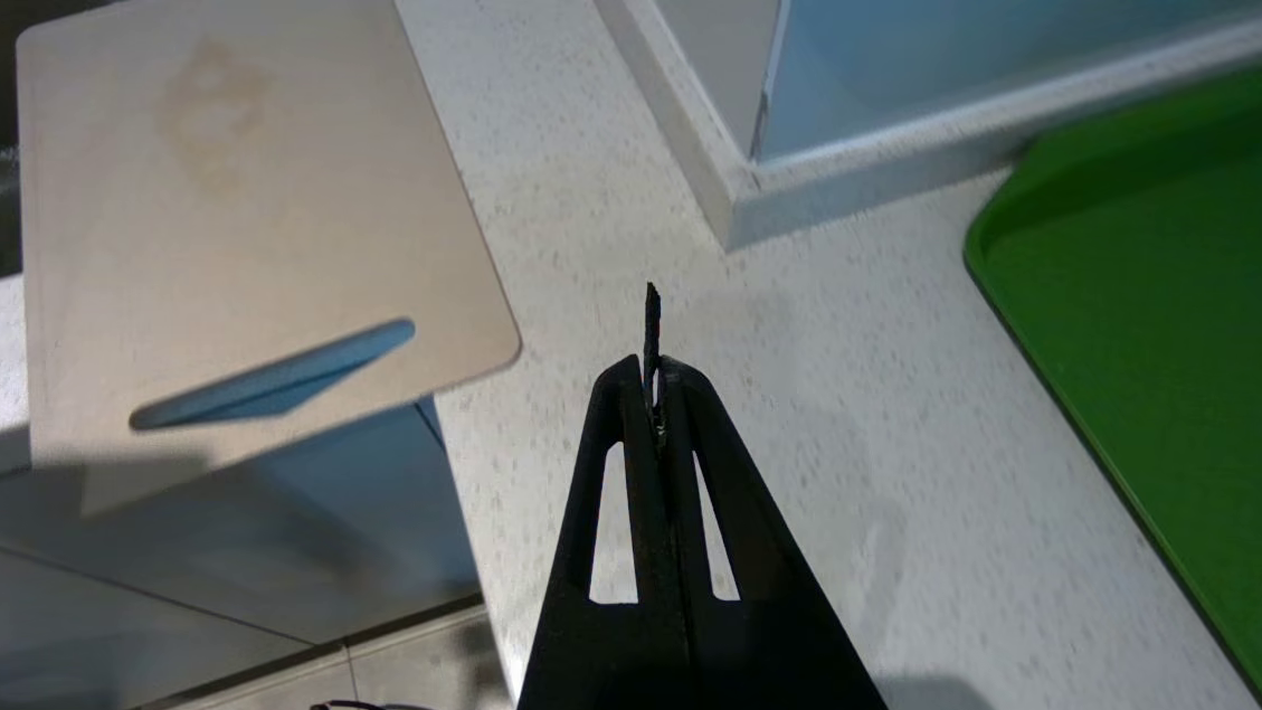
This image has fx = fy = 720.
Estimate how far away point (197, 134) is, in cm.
44.1
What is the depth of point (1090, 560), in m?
0.317
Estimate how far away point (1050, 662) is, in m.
0.302
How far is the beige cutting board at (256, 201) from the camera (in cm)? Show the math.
True span ≈ 25.0 cm
Edge pixels: (24, 285), (442, 135)
Apparent span = √((442 - 24)² + (285 - 135)²) = 444 px
Distance = focal length · true span / apparent span = 720 · 25.0 / 444 = 40.5 cm
